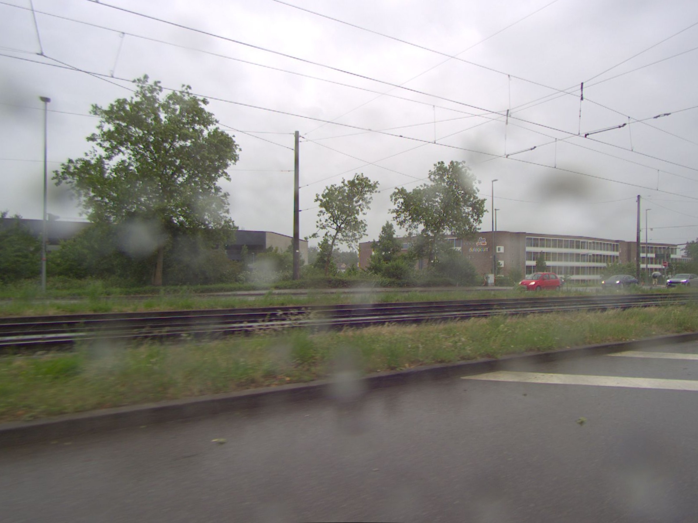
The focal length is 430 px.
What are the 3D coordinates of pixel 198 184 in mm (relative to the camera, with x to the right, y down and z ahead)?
(-9931, -4903, 28549)

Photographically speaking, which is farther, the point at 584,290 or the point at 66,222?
the point at 66,222

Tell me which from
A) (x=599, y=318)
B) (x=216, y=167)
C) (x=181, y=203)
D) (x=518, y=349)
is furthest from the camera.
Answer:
(x=216, y=167)

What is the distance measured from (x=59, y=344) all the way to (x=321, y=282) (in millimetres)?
25878

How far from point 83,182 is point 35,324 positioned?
704 inches

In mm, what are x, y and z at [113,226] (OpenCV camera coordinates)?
(-15299, -2170, 28105)

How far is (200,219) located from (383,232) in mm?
25587

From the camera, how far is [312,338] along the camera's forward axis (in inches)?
244

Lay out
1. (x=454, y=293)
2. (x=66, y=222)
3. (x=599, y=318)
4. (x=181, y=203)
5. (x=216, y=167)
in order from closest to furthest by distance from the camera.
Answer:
(x=599, y=318), (x=454, y=293), (x=181, y=203), (x=216, y=167), (x=66, y=222)

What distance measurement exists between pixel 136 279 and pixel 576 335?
29967 mm

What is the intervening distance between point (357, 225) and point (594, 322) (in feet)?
92.4

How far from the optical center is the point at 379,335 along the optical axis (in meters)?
7.34

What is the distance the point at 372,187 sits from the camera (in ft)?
112

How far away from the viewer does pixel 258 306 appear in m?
13.2

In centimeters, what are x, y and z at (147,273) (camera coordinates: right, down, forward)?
(-1494, 84, 3201)

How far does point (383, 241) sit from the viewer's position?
160ft

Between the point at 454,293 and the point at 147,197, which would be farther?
the point at 147,197

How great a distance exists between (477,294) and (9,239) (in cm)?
3243

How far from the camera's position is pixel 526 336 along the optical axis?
706 cm

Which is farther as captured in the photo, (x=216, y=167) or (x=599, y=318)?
(x=216, y=167)

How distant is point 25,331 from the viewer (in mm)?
8653

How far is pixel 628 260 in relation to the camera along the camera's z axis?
223ft

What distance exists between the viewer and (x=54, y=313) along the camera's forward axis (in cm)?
1074
